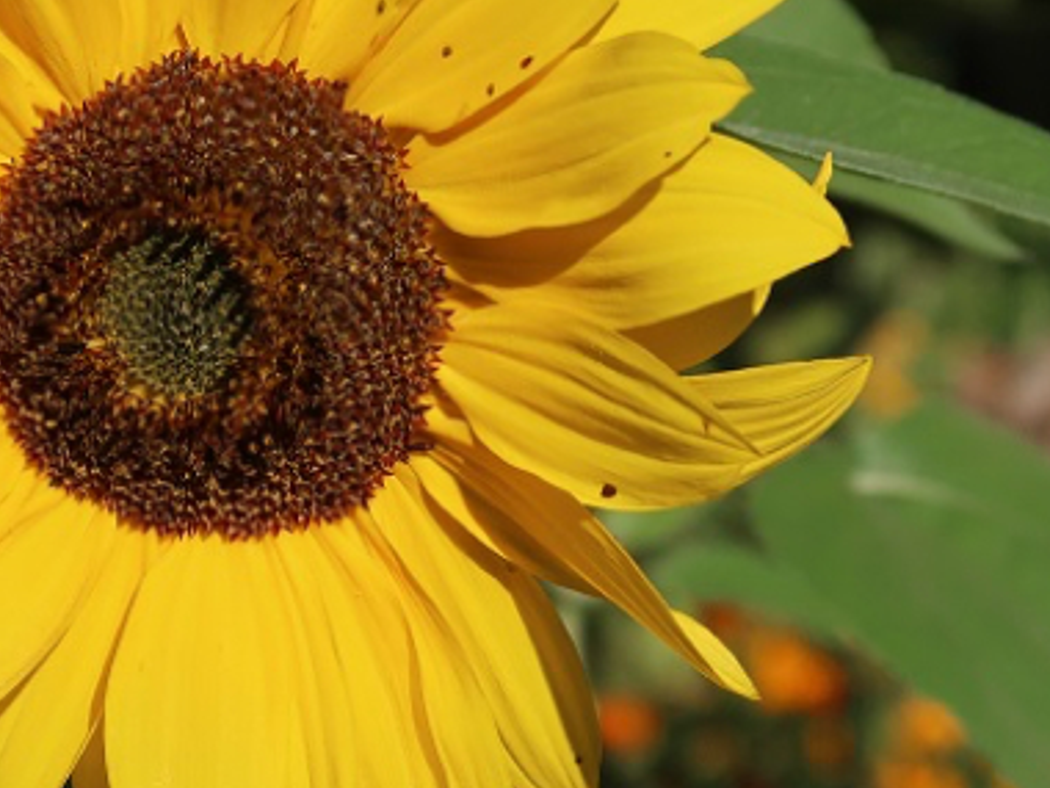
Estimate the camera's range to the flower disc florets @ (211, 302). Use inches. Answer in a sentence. The flower disc florets @ (211, 302) appears at a camera distance of 17.1 in.
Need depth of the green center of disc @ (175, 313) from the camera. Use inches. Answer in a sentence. The green center of disc @ (175, 313) lies at roughly 17.1 in from the camera.
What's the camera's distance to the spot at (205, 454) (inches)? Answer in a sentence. The estimated depth of the spot at (205, 454) from the camera is 16.8 in.
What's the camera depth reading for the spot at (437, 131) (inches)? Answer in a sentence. Looking through the camera, the spot at (437, 131) is about 15.0 in away.
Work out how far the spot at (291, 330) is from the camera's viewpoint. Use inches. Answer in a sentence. The distance between the lens and the spot at (291, 330) is 16.6 in.
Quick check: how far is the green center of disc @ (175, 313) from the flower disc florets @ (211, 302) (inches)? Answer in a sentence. Going straight from the green center of disc @ (175, 313) to the flower disc florets @ (211, 302) covers 0.2 in.
